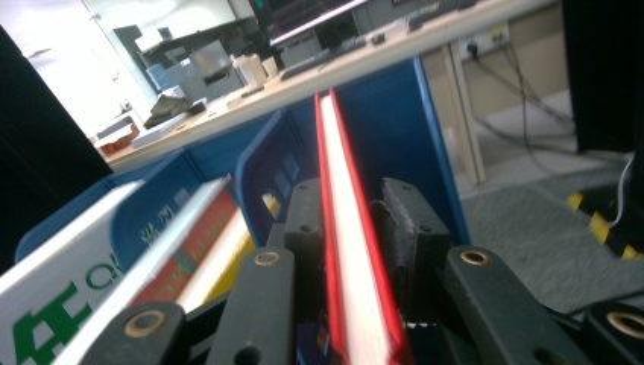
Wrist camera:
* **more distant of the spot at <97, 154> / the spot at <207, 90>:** The spot at <207, 90>.
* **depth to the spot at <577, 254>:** 104 centimetres.
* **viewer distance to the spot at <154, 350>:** 5 centimetres.
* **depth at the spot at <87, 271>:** 19 centimetres.
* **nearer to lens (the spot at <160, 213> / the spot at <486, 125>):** The spot at <160, 213>.
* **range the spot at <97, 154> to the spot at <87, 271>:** 133 centimetres.
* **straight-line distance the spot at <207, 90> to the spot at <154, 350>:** 440 centimetres.
